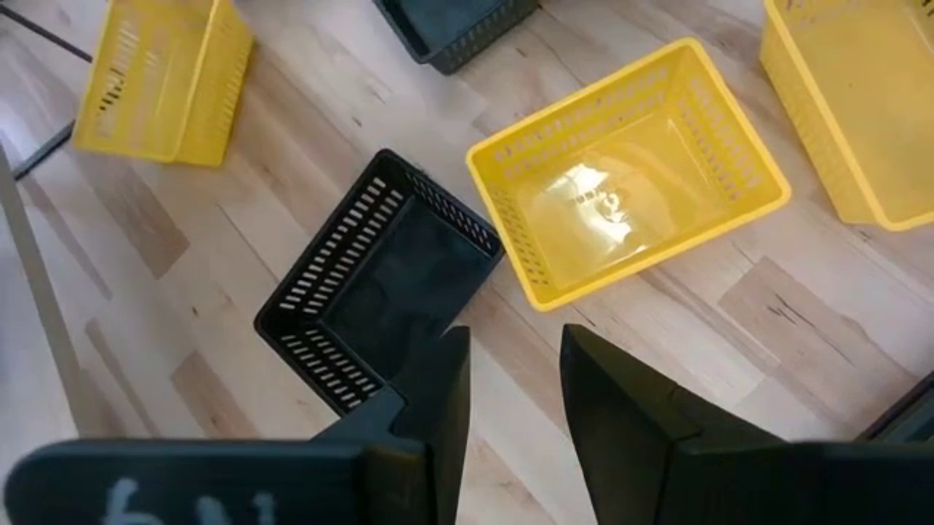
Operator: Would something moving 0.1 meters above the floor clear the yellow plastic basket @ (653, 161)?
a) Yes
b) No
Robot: a
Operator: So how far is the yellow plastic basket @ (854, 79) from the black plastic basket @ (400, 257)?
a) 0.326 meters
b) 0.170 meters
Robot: a
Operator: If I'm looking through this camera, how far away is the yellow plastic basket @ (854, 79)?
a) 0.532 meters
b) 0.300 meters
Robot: b
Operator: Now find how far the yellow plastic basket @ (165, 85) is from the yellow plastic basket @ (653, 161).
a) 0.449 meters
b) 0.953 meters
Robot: a
